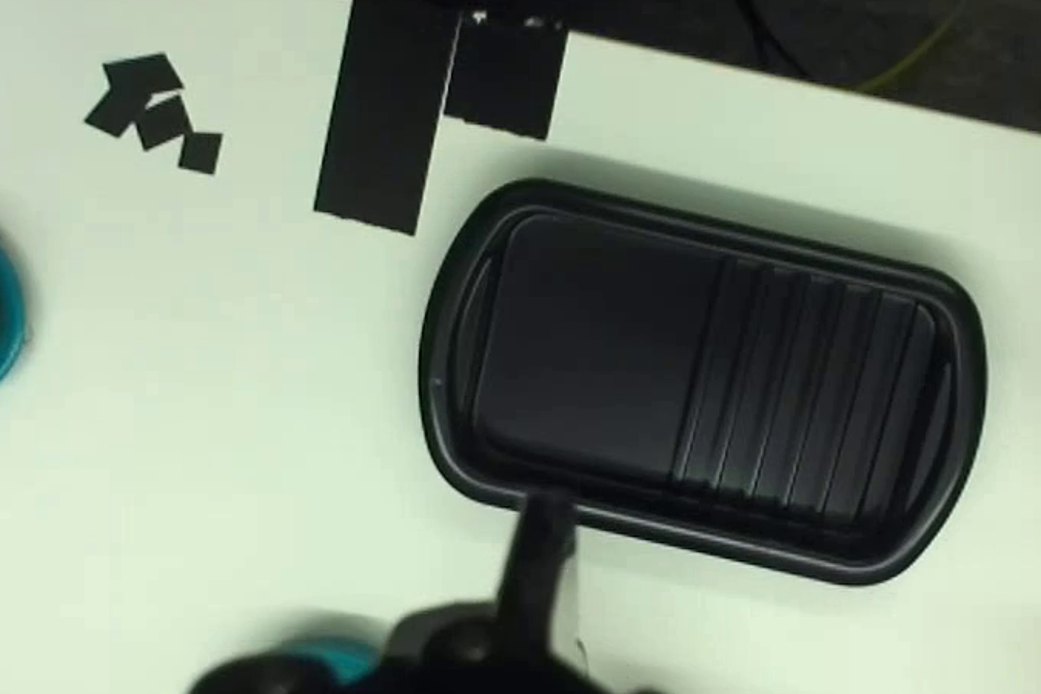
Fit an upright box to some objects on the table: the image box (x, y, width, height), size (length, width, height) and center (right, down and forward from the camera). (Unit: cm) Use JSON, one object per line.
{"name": "black baking tray", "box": [420, 180, 566, 405], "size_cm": [25.2, 14.8, 2.7], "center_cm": [8.3, 1.6, 52.1]}

